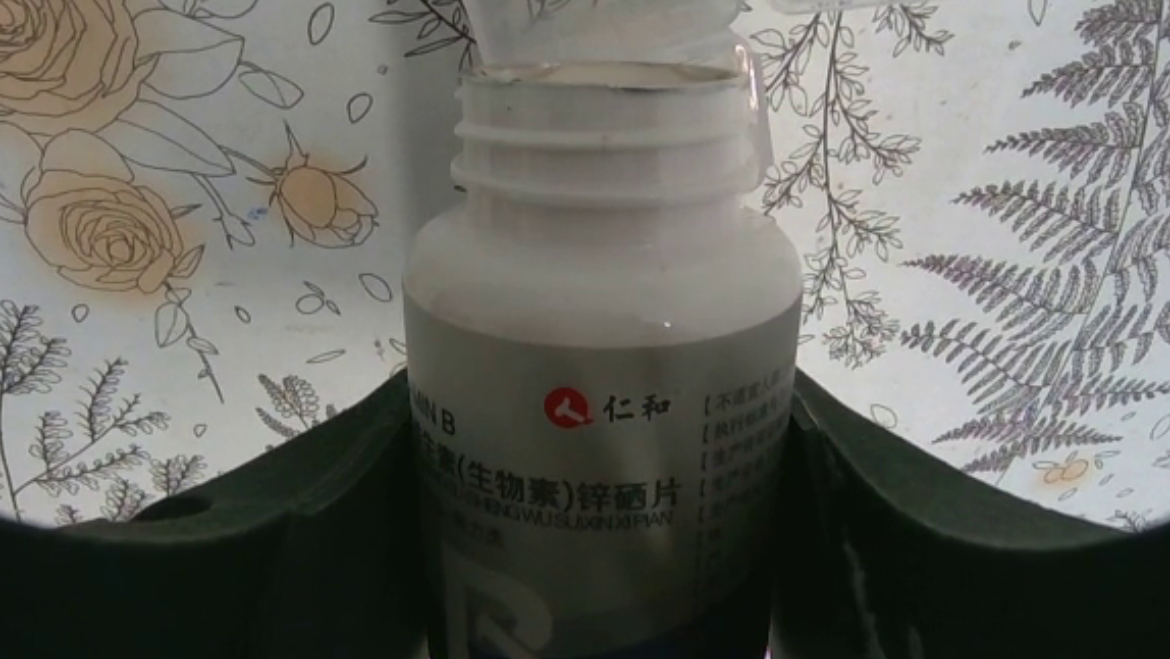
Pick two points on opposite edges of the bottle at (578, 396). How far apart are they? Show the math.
Real size ≈ 4.7 cm
Opposite edges: (412, 396), (789, 396)
Size in pixels = 789 - 412 = 377 px
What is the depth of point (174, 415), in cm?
17.3
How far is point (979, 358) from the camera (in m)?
0.201
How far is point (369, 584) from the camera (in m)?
0.088
